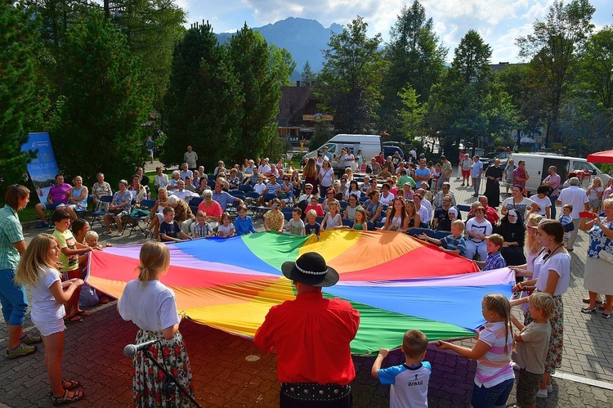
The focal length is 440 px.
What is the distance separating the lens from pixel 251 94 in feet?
72.2

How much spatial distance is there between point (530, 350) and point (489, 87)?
36.5 metres

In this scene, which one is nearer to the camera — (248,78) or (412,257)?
(412,257)

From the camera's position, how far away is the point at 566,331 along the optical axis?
6.66 metres

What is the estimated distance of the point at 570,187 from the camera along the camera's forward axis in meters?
10.5

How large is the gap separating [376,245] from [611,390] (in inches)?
145

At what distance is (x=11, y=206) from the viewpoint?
5246mm

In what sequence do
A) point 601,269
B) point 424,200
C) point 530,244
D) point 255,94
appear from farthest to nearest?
point 255,94 > point 424,200 > point 601,269 > point 530,244

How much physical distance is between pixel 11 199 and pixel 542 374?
6095 millimetres

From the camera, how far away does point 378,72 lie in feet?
145

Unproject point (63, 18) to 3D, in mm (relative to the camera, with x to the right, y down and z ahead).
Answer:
(-12134, -9259, 21906)

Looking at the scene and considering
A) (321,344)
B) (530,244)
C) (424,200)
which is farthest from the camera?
(424,200)

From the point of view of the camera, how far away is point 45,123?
47.1ft

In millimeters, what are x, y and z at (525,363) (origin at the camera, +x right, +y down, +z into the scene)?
(2170, 1576, 4340)

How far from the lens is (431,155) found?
35.1 meters

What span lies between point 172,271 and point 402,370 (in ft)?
12.6

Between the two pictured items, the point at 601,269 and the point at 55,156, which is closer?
the point at 601,269

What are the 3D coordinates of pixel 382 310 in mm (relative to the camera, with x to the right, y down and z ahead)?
(851, 1196, 4941)

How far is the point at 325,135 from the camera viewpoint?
37531 millimetres

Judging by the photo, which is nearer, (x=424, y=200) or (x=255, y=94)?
(x=424, y=200)

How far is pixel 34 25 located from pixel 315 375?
14837mm

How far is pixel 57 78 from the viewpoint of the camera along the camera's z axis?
856 inches

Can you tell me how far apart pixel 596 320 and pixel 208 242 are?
21.3ft
